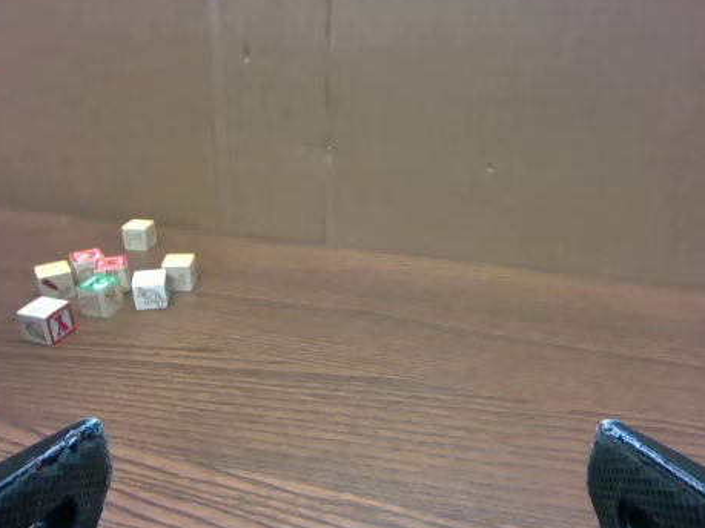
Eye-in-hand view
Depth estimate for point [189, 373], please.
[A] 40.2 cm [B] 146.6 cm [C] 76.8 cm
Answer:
A
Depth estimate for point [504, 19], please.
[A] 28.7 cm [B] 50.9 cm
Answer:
B
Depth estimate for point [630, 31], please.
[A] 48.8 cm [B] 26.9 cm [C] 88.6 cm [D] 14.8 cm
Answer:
A
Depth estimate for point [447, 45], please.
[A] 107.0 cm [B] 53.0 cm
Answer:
B
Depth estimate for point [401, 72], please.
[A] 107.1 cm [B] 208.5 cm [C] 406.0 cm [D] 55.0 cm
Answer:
D
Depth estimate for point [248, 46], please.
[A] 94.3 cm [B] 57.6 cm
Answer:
B
